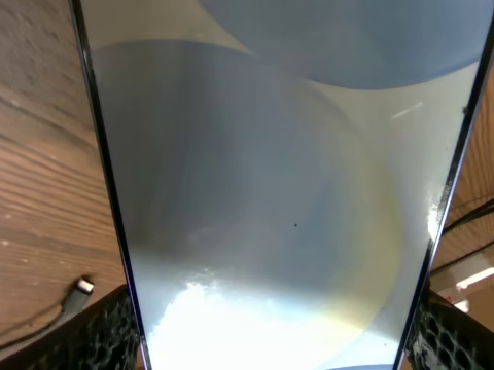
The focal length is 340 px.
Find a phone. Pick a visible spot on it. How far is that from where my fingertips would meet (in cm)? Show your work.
Where the fingertips would meet: pixel (277, 303), depth ≈ 9.5 cm
Phone: pixel (280, 175), depth ≈ 7.3 cm
Forward = object depth - fingertip depth = 7.3 - 9.5 = -2.2 cm
Right of the fingertips ≈ 0.1 cm
Down from the fingertips ≈ -3.6 cm
Straight-line distance = √(forward² + right² + down²) = √((-2.2)² + 0.1² + (-3.6)²) = 4.2 cm
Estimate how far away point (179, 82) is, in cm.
6.5
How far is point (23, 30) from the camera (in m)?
0.09
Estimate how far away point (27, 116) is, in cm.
11.0
